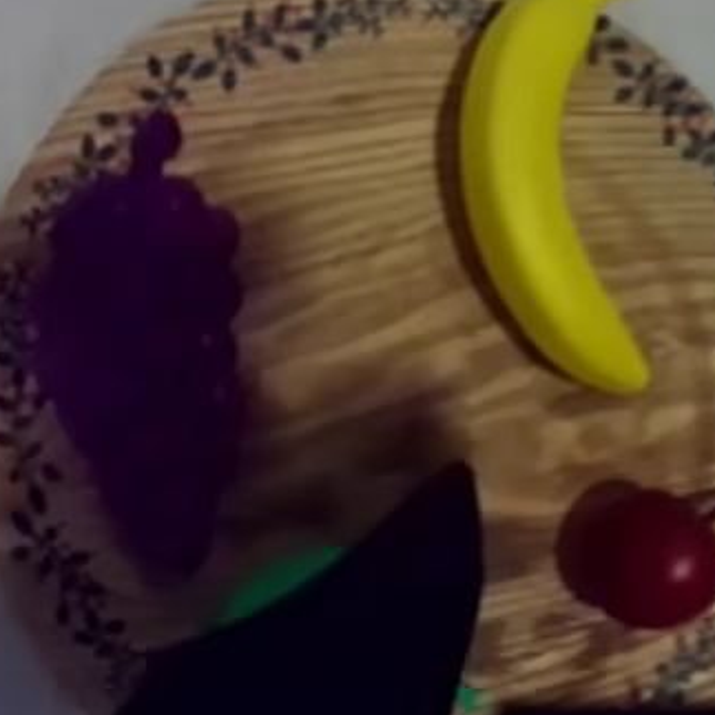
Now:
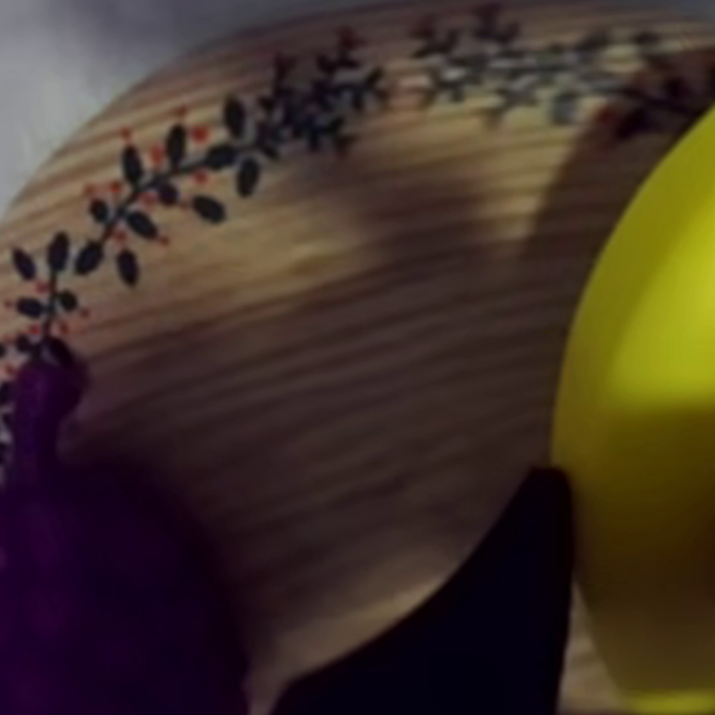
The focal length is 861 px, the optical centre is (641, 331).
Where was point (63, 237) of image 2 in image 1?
[189, 54]
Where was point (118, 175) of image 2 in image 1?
[238, 24]
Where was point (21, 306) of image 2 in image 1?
[142, 93]
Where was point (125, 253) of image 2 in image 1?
[229, 70]
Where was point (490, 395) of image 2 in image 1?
[439, 197]
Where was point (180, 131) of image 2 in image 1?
[284, 7]
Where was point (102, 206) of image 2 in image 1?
[222, 40]
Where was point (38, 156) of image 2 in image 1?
[165, 16]
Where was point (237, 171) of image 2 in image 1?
[314, 35]
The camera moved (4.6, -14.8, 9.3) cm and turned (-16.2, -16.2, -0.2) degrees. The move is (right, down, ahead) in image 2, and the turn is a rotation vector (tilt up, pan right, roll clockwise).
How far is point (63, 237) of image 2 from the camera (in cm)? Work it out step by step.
Match in image 1: (189, 54)
Lens distortion: too large to triangulate
Depth ≈ 15.9 cm
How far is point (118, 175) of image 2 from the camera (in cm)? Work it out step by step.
Match in image 1: (238, 24)
Lens distortion: too large to triangulate
Depth ≈ 15.8 cm
